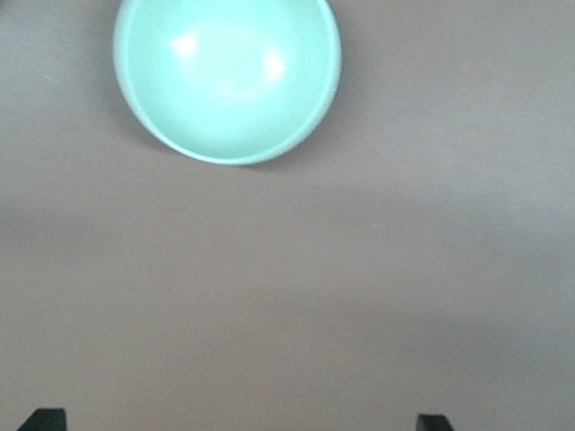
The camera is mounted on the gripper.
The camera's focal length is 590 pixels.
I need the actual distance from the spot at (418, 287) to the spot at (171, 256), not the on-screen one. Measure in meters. 0.190
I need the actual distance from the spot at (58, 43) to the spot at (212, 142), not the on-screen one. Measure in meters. 0.128
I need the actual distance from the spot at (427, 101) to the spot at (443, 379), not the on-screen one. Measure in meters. 0.220
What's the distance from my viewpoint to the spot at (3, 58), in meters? 0.401
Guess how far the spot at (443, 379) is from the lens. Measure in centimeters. 47.3
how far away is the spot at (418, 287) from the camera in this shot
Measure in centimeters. 45.9
